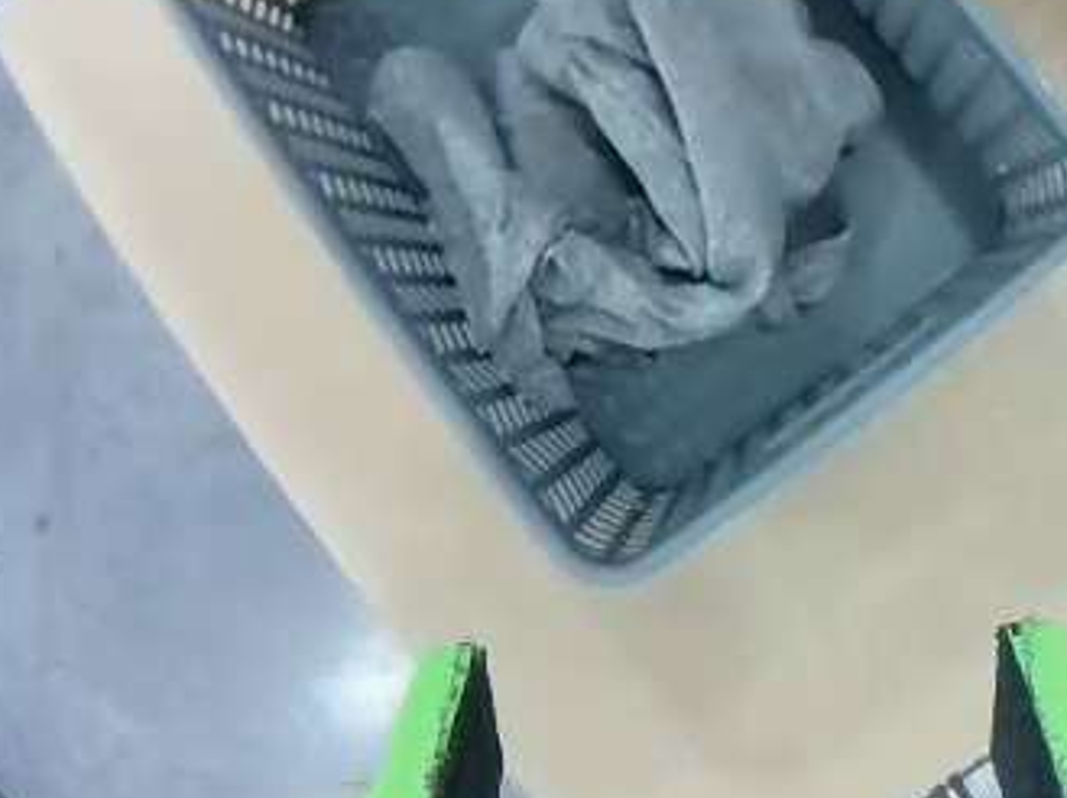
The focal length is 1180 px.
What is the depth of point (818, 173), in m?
0.447
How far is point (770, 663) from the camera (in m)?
0.502
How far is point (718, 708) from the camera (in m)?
0.504
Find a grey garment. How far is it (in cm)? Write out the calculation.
Pixel: (634, 205)
Opposite edges: (440, 232), (837, 48)
Size in the image = sqrt((837 - 440)^2 + (232 - 48)^2) = 438 px
Actual size ≈ 18.2 cm
Distance from the camera = focal length * actual size / size in the image = 1180 * 18.2 / 438 = 49.0 cm
